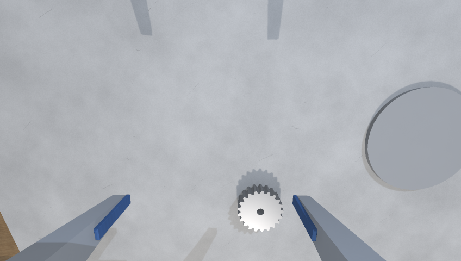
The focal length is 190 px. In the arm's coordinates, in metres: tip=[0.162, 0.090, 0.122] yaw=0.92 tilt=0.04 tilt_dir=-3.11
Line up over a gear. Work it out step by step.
Gear: pixel (260, 201)
Going straight down, the gripper lands at: (221, 152)
Gap right in the image ≈ 0.037 m
Gap up in the image ≈ -0.042 m
Image right, in the arm's axes = (cos(yaw), sin(yaw)) = (cos(0.92), sin(0.92)) = (0.606, 0.796)
Image up, in the arm's axes = (-sin(yaw), cos(yaw)) = (-0.796, 0.606)
Move = gap right × image right + gap up × image up = 0.037 × (0.606, 0.796) + (-0.042) × (-0.796, 0.606) = (0.056, 0.004) m
New position = tip + move = (0.162, 0.090) + (0.056, 0.004) = (0.218, 0.094) m
Distance to move = √(0.056² + 0.004²) = 0.056 m
Lined up before moving (within 0.02 m)? 0.056 ≥ 0.02, so no
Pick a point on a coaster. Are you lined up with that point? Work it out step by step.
Coaster: pixel (416, 138)
Going straight down, the gripper lands at: (221, 152)
Gap right in the image ≈ 0.179 m
Gap up in the image ≈ 0.017 m
Image right, in the arm's axes = (cos(yaw), sin(yaw)) = (cos(0.92), sin(0.92)) = (0.606, 0.796)
Image up, in the arm's axes = (-sin(yaw), cos(yaw)) = (-0.796, 0.606)
Move = gap right × image right + gap up × image up = 0.179 × (0.606, 0.796) + 0.017 × (-0.796, 0.606) = (0.095, 0.153) m
New position = tip + move = (0.162, 0.090) + (0.095, 0.153) = (0.257, 0.243) m
Distance to move = √(0.095² + 0.153²) = 0.180 m
Lined up (within 0.02 m)? 0.180 ≥ 0.02, so no
